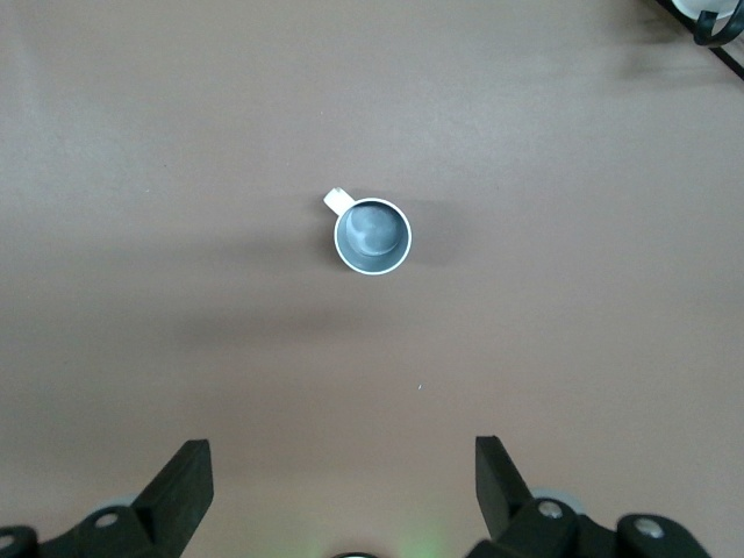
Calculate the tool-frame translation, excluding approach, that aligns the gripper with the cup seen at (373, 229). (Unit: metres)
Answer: right by 0.013 and up by 0.077
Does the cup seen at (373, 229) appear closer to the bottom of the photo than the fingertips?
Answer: no
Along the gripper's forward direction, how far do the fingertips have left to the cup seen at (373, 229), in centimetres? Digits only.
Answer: 41.1
